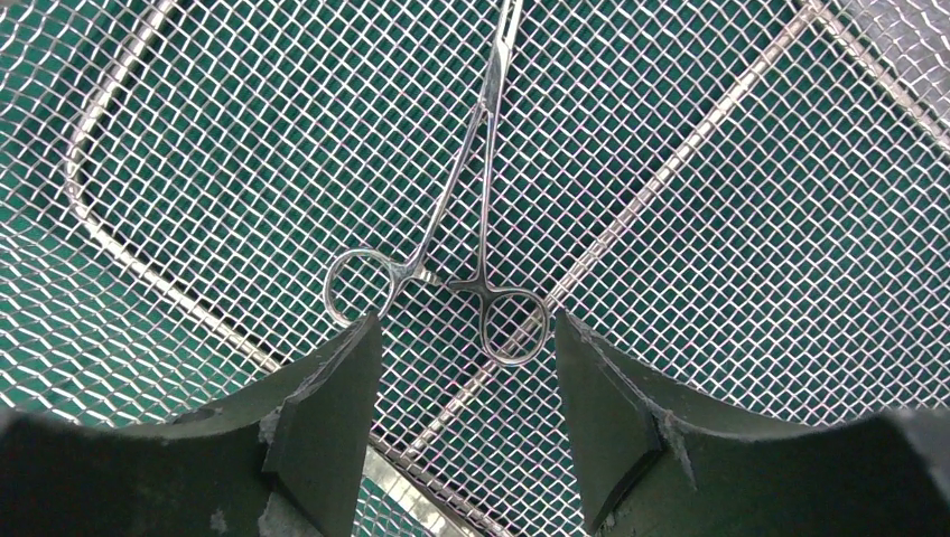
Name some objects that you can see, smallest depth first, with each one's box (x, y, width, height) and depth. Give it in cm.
1. metal surgical forceps: [324, 0, 226, 365]; 15.6 cm
2. metal wire mesh basket: [0, 0, 950, 535]; 16.6 cm

